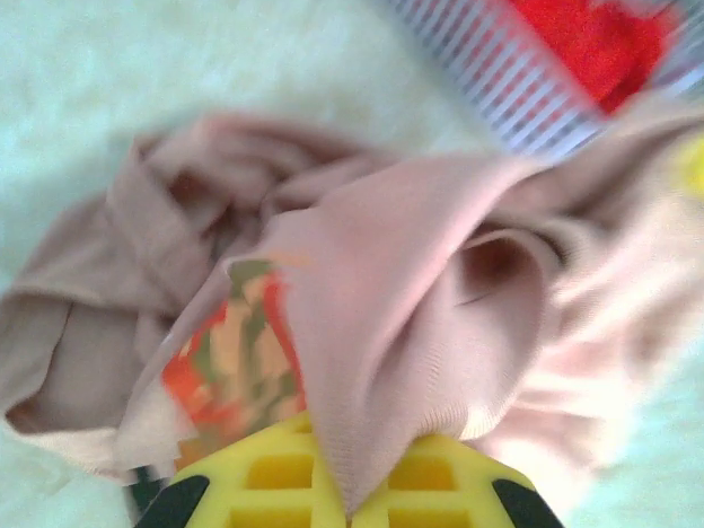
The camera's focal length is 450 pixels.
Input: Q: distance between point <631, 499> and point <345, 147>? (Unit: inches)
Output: approx. 12.5 inches
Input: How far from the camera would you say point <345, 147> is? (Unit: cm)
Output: approx. 29.3 centimetres
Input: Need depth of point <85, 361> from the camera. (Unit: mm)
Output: approx. 224 millimetres
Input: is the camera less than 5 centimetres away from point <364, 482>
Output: no
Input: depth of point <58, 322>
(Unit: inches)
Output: approx. 8.8 inches
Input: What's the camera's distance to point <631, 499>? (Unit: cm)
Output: approx. 31.2 centimetres
